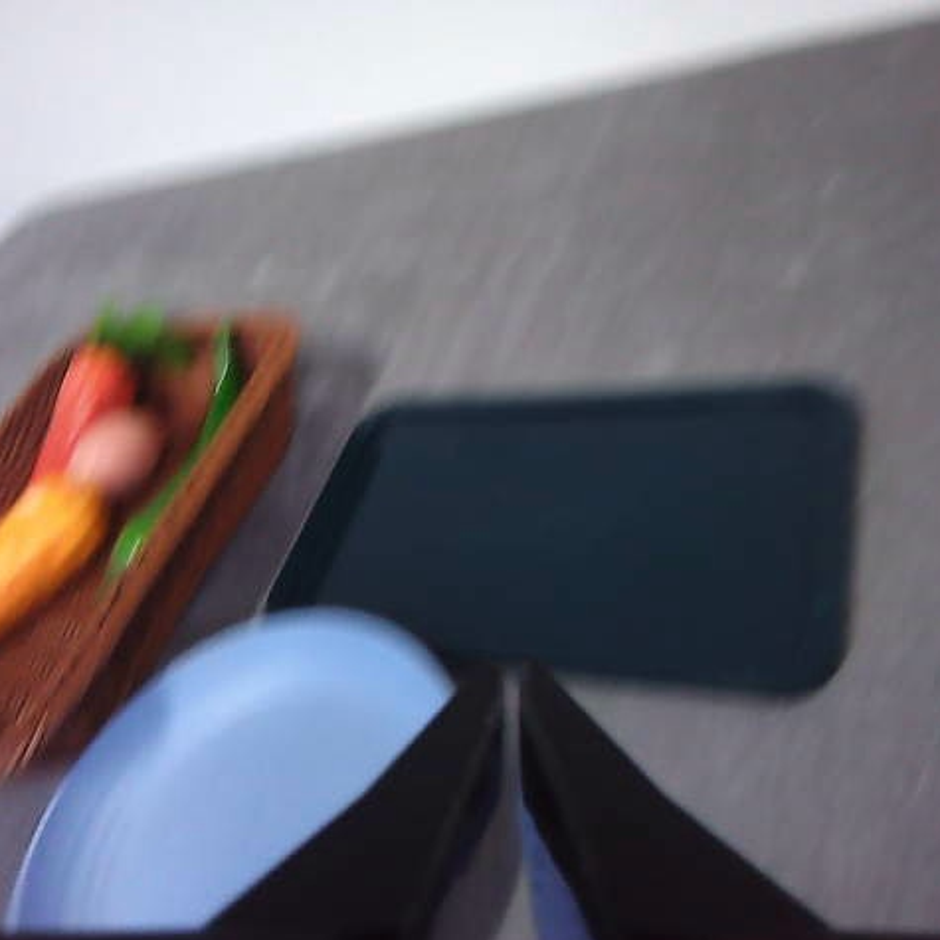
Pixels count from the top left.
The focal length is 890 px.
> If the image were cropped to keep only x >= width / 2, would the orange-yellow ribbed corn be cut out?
yes
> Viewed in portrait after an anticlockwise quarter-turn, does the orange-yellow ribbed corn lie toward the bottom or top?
bottom
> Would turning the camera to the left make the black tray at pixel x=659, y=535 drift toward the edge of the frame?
yes
